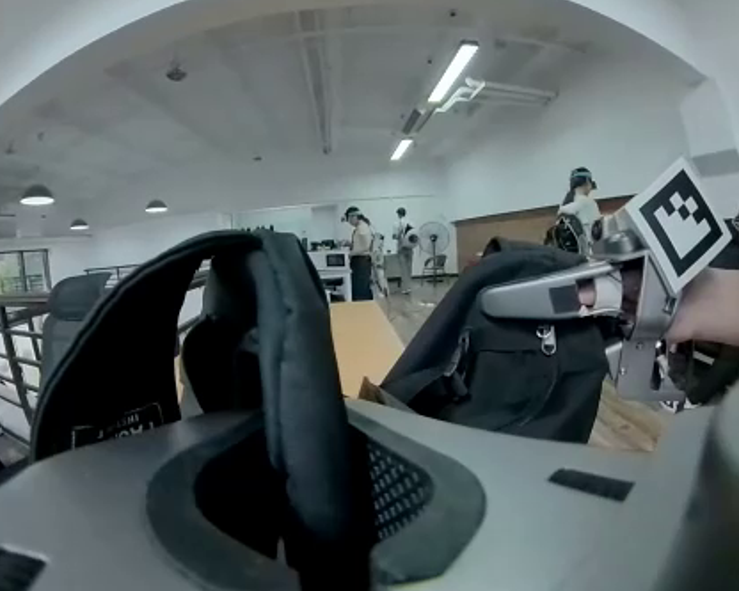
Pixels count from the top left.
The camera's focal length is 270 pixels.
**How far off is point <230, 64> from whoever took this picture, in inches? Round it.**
approximately 93 inches

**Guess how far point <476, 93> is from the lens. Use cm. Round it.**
approximately 276 centimetres

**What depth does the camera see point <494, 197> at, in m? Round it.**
approximately 4.91 metres

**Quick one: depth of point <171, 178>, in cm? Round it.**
approximately 472 centimetres

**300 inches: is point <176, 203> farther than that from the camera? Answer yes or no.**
no

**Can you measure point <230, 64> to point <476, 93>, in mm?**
approximately 3168 millimetres

